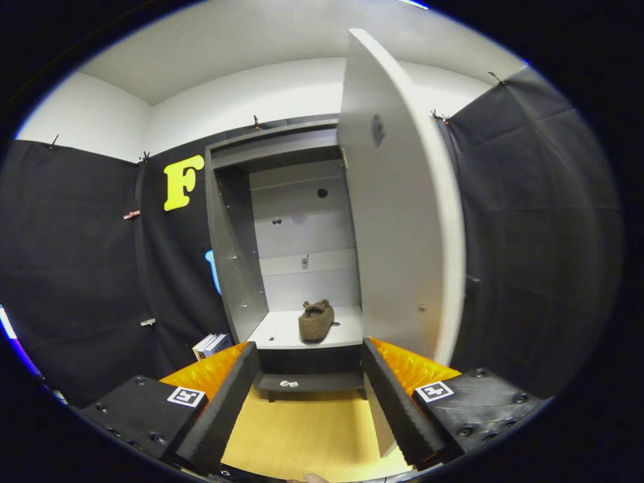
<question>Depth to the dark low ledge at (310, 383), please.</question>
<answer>Maybe 53.0 cm.</answer>
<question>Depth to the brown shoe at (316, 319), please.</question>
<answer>Maybe 52.4 cm.</answer>
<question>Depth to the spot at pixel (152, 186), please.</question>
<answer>Maybe 87.5 cm.</answer>
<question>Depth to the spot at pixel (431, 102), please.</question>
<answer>Maybe 93.4 cm.</answer>
